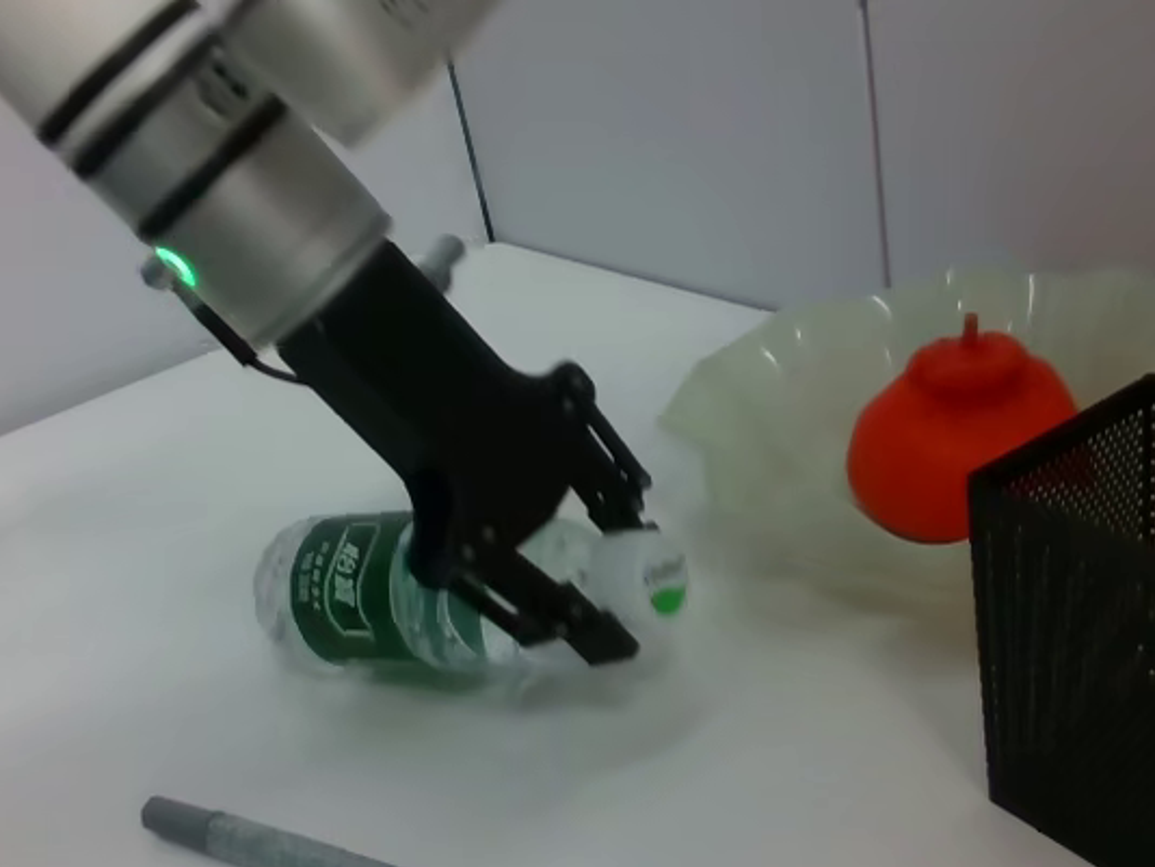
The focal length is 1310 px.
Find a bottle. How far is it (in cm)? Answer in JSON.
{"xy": [338, 595], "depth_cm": 47.9}
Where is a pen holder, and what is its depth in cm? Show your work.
Position in the image: (1093, 723)
Opposite edges: (1072, 420), (1072, 848)
Size in pixels = 848 − 420 = 428 px
Physical size ≈ 11.7 cm
Distance from the camera = focal length × physical size ÷ size in pixels = 1310 × 11.7 ÷ 428 = 35.8 cm
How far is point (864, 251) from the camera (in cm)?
66.8
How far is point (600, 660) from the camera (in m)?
0.44
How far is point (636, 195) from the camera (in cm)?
81.7
